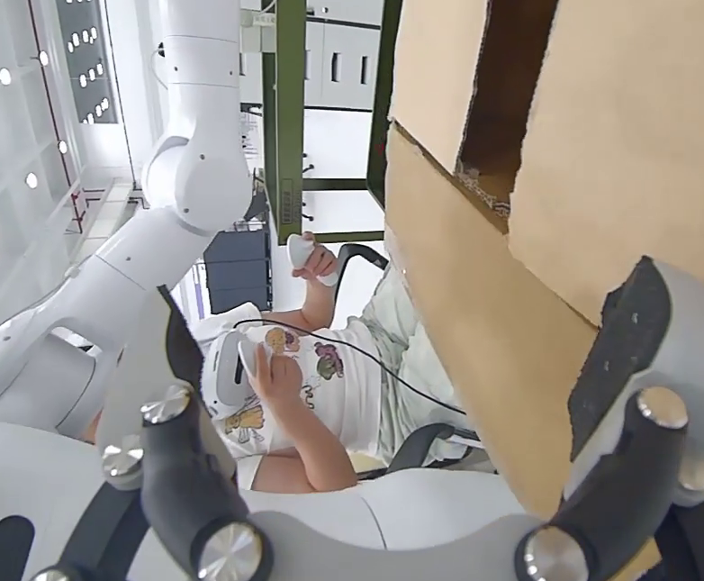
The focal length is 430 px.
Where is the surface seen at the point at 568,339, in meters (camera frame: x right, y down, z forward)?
(0.088, 0.021, 0.169)

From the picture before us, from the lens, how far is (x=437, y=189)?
0.862ft

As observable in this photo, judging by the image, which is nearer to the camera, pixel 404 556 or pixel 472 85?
pixel 404 556

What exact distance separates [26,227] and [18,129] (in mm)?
1290

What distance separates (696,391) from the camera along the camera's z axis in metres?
0.072

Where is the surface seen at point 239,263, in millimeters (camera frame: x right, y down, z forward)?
(-1527, -367, 5966)

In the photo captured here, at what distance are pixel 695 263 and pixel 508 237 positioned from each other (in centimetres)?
9.6

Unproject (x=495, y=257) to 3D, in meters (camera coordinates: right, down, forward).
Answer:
(0.072, -0.017, 0.212)

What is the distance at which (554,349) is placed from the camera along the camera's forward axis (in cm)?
17.8

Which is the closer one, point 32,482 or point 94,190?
point 32,482

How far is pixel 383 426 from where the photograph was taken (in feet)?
2.838

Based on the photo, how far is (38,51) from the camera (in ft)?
19.560

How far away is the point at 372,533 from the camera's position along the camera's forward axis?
0.370m

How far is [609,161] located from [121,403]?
0.498ft

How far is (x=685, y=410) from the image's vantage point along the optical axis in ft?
0.222

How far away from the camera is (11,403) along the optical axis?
430 mm

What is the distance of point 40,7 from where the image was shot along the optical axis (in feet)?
18.683

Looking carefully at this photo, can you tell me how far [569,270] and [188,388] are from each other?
0.452 feet

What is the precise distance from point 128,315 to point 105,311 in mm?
22

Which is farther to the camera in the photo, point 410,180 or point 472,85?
point 410,180

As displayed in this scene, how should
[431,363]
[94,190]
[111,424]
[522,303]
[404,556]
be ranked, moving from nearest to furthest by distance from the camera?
[404,556]
[111,424]
[522,303]
[431,363]
[94,190]

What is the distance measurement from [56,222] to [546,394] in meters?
7.600

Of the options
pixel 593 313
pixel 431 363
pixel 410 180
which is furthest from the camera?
pixel 431 363
